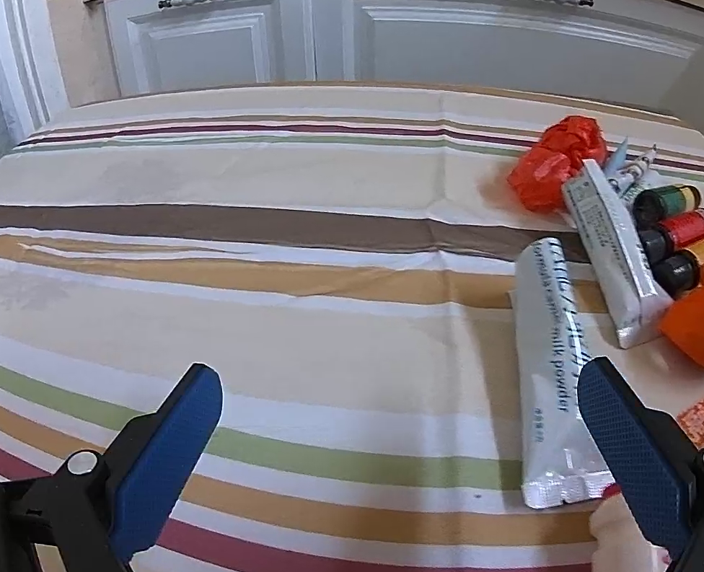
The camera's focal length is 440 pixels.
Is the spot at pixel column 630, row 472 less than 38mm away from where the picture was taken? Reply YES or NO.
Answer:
NO
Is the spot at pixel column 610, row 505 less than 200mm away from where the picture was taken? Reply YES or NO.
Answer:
YES
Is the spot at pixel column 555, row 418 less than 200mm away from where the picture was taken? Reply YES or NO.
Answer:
YES
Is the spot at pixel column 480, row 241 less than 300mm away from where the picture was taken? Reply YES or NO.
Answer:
YES
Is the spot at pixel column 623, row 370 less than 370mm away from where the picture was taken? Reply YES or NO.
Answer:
YES
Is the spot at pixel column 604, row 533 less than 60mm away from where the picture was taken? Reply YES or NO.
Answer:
NO
